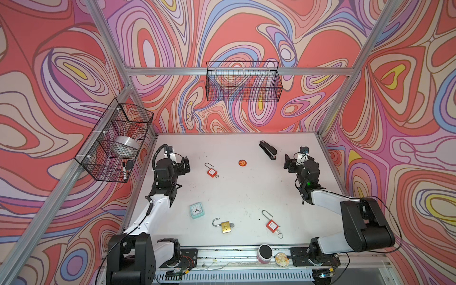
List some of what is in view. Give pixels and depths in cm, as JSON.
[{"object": "mint green alarm clock", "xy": [197, 211], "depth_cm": 85.8}, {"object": "black stapler", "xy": [271, 151], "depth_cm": 108.3}]
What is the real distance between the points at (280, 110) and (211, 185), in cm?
66.2
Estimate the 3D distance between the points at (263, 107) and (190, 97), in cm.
46.7
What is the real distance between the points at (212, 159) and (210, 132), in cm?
25.5
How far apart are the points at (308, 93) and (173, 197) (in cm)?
95.9
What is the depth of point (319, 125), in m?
1.25
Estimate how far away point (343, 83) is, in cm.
100.3
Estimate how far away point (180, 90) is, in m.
1.03
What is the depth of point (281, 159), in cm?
111.3
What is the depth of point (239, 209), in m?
0.91
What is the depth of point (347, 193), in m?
1.00
